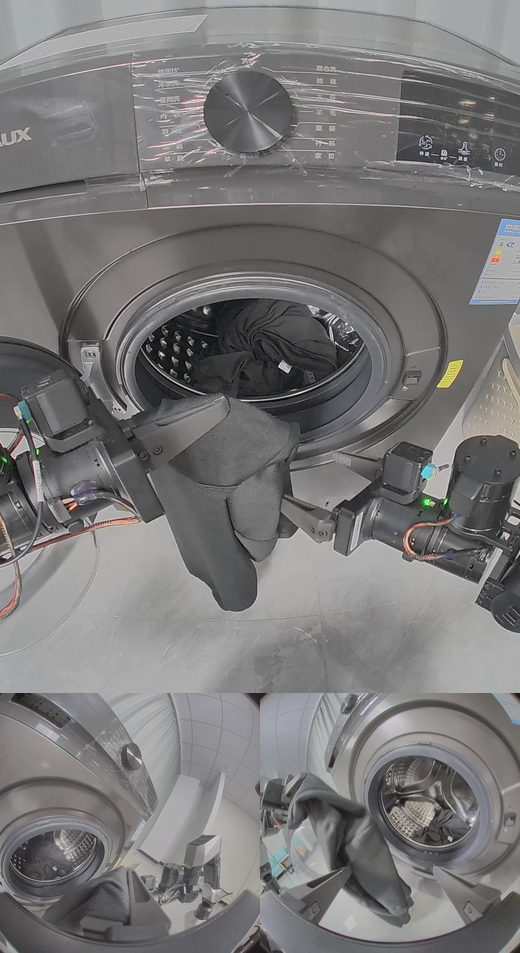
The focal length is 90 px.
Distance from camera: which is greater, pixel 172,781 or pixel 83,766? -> pixel 172,781
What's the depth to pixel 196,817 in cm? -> about 215.8 cm
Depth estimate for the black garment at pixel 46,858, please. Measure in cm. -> about 28.5 cm
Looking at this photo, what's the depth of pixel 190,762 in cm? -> about 182.4 cm
